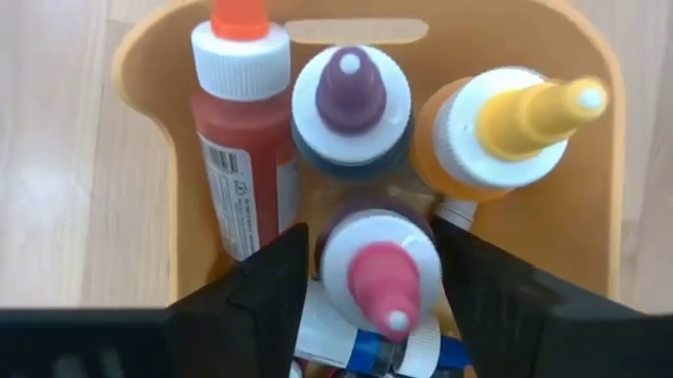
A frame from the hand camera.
(1) Does one of the food coloring bottles have a width below 60 millimetres?
[A] Yes
[B] No
Solution: A
(2) which way does the food coloring bottles move in the image to get to the pink-tipped bottle, up or down?
[A] up
[B] down
Solution: B
